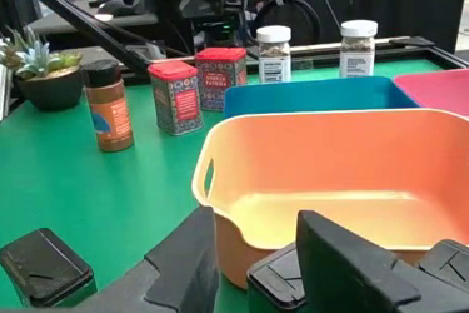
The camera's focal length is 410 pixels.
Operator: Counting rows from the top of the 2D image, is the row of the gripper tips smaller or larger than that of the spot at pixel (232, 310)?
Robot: smaller
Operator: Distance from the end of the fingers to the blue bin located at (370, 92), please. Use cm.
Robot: 40.7
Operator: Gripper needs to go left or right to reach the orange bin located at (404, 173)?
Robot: right
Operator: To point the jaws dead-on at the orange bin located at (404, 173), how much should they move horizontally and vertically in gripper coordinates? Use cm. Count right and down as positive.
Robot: [15.2, 8.4]
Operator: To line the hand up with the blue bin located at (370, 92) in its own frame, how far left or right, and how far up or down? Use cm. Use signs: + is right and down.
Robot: [16.6, 4.1]
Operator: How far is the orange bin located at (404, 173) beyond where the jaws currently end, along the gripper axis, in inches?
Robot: 9.1
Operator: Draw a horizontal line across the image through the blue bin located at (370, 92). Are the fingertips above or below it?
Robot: below
